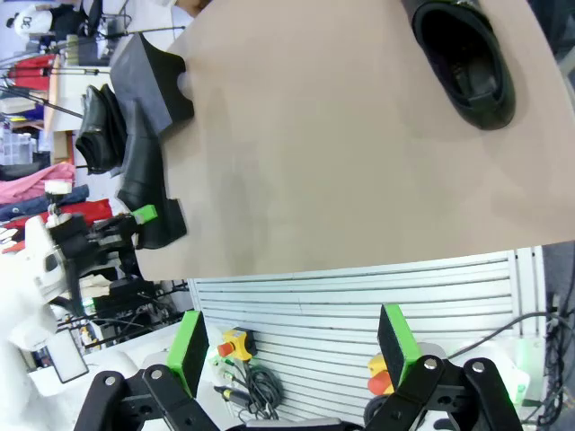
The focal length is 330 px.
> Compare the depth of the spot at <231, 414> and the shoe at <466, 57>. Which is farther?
spot at <231, 414>
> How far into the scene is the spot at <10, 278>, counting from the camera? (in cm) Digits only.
32.9
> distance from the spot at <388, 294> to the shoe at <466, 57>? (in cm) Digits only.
44.0
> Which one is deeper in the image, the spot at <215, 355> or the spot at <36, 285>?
spot at <215, 355>
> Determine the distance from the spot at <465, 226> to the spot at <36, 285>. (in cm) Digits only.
57.0
